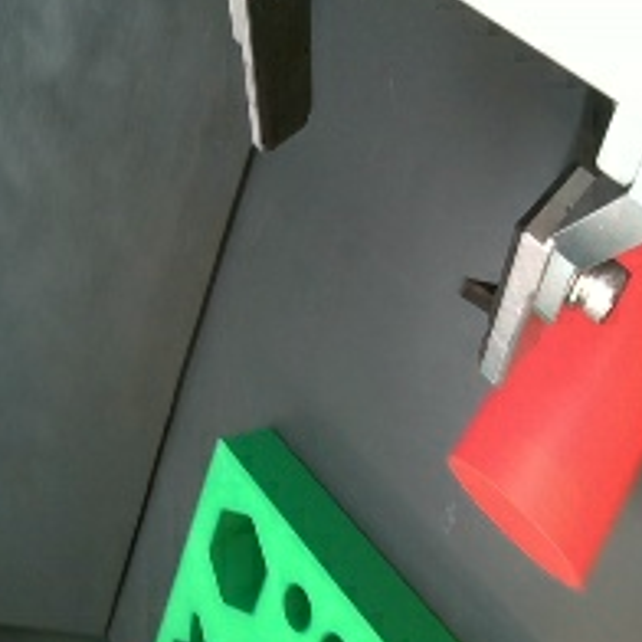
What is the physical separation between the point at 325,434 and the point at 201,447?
130 millimetres

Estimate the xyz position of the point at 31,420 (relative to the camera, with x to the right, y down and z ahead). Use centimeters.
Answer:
(-23.8, 6.2, 43.1)

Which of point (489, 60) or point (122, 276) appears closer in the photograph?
point (489, 60)

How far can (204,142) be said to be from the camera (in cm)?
38.3

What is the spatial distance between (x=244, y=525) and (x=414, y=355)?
15.9 centimetres

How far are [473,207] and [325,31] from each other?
0.480ft

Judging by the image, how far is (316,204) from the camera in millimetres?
362

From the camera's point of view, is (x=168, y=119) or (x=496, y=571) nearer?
(x=496, y=571)

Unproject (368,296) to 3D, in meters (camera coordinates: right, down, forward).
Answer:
(0.031, -0.012, 0.336)

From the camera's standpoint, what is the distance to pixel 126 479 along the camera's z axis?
46.0 centimetres

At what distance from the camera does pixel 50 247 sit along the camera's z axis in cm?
39.1

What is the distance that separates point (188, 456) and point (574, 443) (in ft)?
1.136

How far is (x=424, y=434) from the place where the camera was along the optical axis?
31.2 centimetres

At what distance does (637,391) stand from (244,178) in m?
0.306

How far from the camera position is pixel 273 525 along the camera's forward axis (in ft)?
1.042

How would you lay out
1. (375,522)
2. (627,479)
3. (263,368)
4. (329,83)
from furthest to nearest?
(263,368)
(329,83)
(375,522)
(627,479)

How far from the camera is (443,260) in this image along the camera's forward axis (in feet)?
0.999

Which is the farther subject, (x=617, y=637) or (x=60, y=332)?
(x=60, y=332)

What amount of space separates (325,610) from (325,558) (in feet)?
0.071

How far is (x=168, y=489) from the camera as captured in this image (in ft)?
1.504

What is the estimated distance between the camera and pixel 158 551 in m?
0.466

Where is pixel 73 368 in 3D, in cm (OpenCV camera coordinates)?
(-19.9, 2.9, 42.2)

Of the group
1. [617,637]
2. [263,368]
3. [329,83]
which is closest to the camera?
[617,637]
